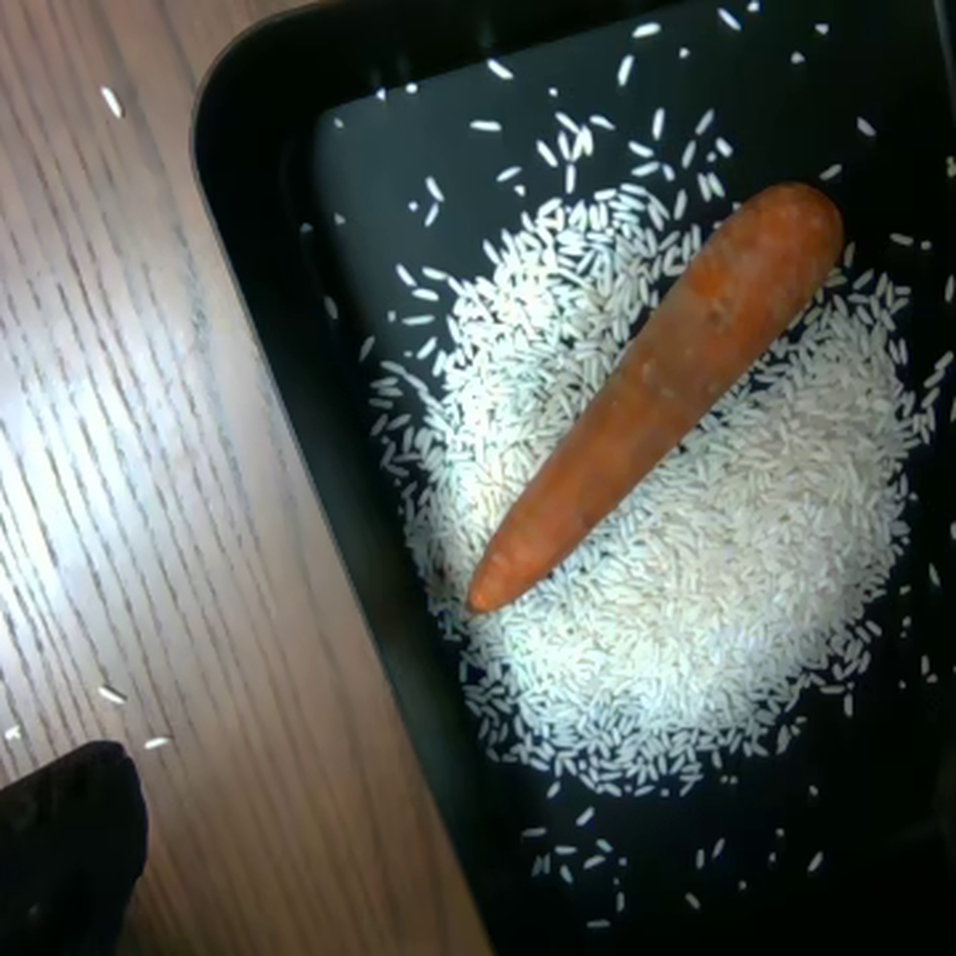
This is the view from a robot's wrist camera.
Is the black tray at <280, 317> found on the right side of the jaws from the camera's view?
No.

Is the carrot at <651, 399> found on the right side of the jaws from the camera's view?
Yes.

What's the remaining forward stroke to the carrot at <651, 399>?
11.9 centimetres.

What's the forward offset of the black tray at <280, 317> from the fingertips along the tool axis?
11.9 centimetres.

